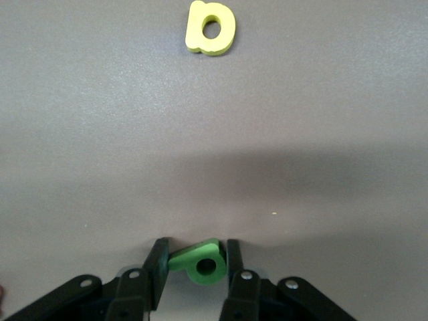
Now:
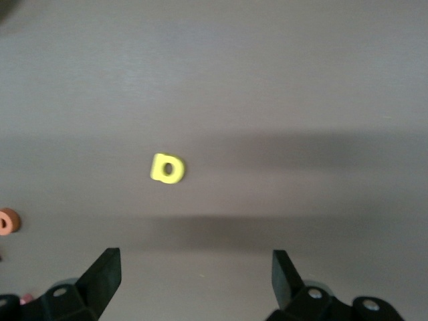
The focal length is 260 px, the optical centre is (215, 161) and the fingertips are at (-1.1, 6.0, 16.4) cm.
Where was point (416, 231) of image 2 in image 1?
out of view
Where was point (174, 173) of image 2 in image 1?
[220, 33]
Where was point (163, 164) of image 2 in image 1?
[205, 18]
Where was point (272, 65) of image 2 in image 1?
out of view
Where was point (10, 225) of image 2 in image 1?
out of view
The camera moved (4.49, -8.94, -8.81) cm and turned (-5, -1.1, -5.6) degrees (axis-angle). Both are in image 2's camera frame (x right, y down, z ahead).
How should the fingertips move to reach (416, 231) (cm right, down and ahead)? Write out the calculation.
Same point in image 1: out of view, so can't triangulate
Depth: about 21.6 cm
Right of the camera: about 16.9 cm
Down from the camera: about 5.9 cm
From the fingertips = (right, down, depth) - fingertips = (16.9, 5.9, 21.6) - (-1.1, 6.0, 16.4) = (18.0, -0.1, 5.2) cm
Between the fingers? no
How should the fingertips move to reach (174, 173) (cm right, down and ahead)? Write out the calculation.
Same point in image 1: (220, 33)
Lens distortion: small
With the camera's turn undone = (220, 33) rotated by (5, 1.1, 5.6) degrees = (240, 5)
Disparity in y = 5 - 173 = -168 px
Pixels from centre = 5 - 161 = -156 px
Depth = (focal length * move down - pixels from centre * move ahead) / disparity = (260 * (-8.94) - (-156) * (-8.81)) / (-168) = (-2324.4 - 1374.36) / (-168) = -3698.76 / (-168) = 22.0 cm
Right of the camera = (x - centre x) * depth / focal length = (174 - 215) * 22.0 / 260 = -3.5 cm
Down from the camera = (y - centre y) * depth / focal length = (173 - 161) * 22.0 / 260 = 1.0 cm
From the fingertips = (right, down, depth) - fingertips = (-3.5, 1.0, 22.0) - (-1.1, 6.0, 16.4) = (-2.4, -5.0, 5.6) cm
Between the fingers? no
